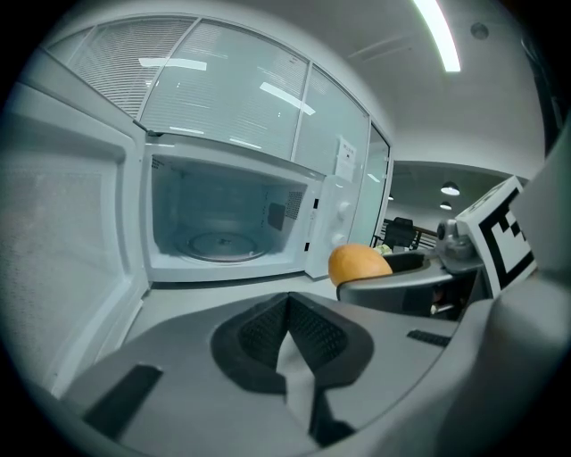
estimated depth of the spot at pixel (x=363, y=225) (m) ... 1.883
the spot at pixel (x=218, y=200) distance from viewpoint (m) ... 0.430
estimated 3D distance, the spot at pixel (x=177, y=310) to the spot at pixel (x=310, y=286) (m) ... 0.261
